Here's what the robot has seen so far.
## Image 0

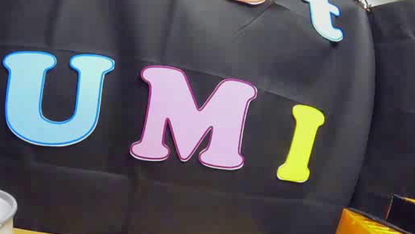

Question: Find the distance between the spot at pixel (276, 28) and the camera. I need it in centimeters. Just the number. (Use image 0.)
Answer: 77.9

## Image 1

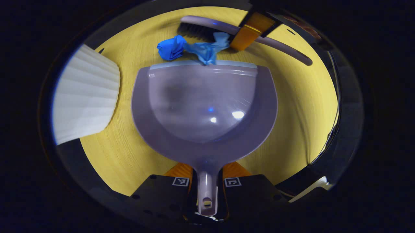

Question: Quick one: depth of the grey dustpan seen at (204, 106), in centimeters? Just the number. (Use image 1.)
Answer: 14.7

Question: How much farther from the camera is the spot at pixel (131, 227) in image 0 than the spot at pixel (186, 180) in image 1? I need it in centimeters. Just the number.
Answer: 54.9

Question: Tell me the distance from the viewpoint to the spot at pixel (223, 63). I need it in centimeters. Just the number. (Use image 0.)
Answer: 71.0

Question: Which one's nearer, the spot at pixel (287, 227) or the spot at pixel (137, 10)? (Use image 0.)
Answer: spot at pixel (137, 10)

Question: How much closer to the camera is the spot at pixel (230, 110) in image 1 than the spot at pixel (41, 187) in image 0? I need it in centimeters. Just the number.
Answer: 38.5

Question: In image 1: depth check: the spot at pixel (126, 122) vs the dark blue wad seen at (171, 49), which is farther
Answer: spot at pixel (126, 122)

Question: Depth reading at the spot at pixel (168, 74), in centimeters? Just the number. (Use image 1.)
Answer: 13.9

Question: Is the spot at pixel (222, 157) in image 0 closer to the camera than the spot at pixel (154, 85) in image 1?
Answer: No.

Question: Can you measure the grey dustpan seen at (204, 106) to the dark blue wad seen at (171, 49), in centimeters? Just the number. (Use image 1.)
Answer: 11.9

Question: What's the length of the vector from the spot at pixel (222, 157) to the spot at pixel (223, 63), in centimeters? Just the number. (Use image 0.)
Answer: 28.8

